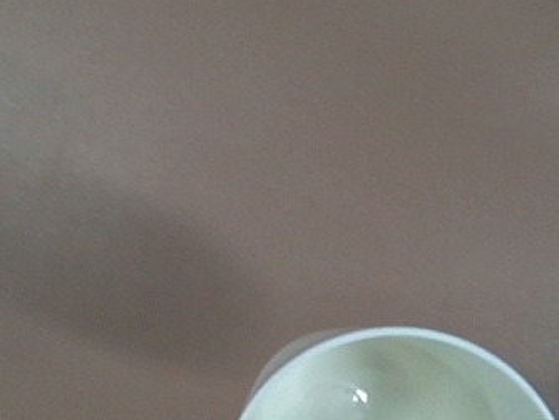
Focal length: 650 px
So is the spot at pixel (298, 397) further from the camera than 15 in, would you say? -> No
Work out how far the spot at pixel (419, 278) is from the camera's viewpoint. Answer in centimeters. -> Depth: 32.6 cm.
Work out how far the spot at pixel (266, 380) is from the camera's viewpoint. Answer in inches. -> That's 5.9 in.
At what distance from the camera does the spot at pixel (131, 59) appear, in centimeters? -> The depth is 33.3 cm.
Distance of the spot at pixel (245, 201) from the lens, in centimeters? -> The spot at pixel (245, 201) sits about 32.9 cm away.
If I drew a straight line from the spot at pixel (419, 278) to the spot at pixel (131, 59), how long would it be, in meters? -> Around 0.183 m, point to point.
